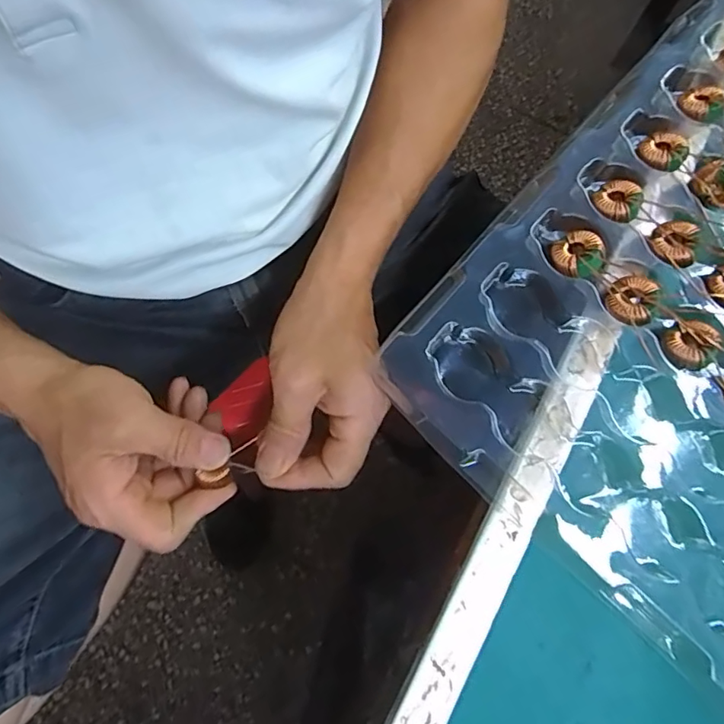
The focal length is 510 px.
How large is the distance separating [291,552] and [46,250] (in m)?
0.75

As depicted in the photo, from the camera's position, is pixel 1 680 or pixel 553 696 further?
pixel 1 680

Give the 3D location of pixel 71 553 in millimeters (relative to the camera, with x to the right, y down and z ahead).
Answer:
(-207, 131, 391)

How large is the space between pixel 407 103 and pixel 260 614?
835 millimetres

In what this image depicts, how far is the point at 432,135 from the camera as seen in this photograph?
1.013 ft

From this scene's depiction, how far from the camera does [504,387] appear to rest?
0.23 metres

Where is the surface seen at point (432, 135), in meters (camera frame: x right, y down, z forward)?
(0.045, -0.146, 0.309)

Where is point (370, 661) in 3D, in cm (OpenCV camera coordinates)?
(1.3, 44.2, 86.0)

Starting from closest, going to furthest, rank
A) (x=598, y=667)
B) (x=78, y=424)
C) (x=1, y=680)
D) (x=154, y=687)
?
1. (x=598, y=667)
2. (x=78, y=424)
3. (x=1, y=680)
4. (x=154, y=687)

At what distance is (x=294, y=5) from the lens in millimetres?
197

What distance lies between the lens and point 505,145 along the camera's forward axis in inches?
40.56

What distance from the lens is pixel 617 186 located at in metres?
0.24

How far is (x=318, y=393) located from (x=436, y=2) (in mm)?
252

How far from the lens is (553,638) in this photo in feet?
0.74

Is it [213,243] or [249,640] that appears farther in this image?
[249,640]

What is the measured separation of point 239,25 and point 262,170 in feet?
0.30

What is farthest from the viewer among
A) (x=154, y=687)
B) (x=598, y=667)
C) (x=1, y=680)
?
(x=154, y=687)

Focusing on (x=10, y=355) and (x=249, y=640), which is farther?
(x=249, y=640)

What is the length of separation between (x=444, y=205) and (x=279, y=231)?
0.533ft

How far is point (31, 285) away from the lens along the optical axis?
0.36m

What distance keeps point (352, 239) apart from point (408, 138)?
0.08 m

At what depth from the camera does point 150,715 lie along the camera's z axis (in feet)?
2.87

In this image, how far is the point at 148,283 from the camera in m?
0.31
